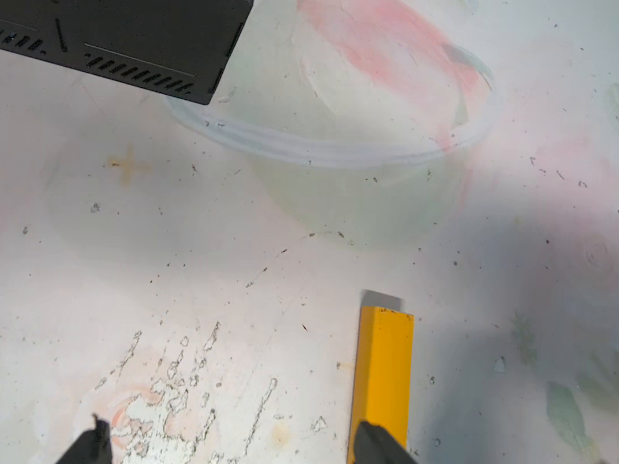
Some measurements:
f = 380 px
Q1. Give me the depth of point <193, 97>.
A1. about 22.0 centimetres

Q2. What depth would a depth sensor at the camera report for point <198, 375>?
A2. about 21.1 centimetres

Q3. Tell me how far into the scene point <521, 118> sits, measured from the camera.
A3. about 35.5 centimetres

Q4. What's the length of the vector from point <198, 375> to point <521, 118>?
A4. about 32.0 centimetres

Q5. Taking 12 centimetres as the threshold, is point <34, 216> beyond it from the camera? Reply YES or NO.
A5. YES

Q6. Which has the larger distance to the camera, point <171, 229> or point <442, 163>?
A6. point <442, 163>

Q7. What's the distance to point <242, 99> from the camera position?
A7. about 24.2 centimetres

